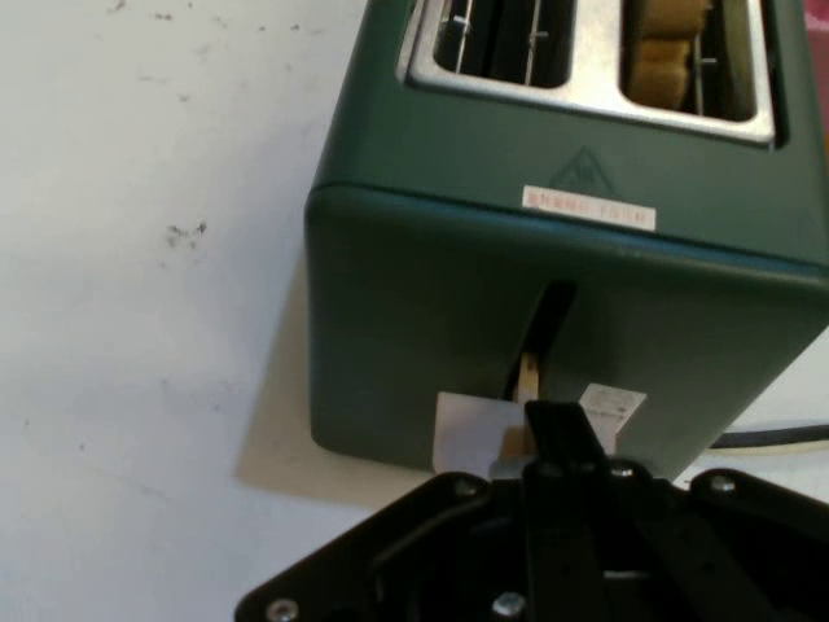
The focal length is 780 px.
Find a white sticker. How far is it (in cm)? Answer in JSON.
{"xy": [557, 201], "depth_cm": 18.0}
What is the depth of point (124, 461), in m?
0.313
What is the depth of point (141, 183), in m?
0.382
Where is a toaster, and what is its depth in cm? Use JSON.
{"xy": [501, 193], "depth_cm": 18.0}
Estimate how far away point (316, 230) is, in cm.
18.5
